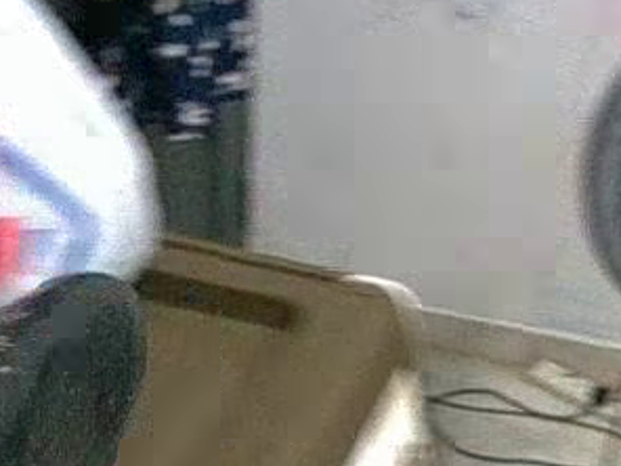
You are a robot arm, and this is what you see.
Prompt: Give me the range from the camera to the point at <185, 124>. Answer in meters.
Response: Its depth is about 0.96m.

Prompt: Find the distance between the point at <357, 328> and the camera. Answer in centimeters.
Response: The depth is 34cm.

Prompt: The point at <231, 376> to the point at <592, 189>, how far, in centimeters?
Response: I'd say 40cm.

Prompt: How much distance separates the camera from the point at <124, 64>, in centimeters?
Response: Approximately 96cm.

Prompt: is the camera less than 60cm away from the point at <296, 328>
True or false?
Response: true

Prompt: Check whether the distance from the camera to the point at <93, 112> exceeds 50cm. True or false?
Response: false

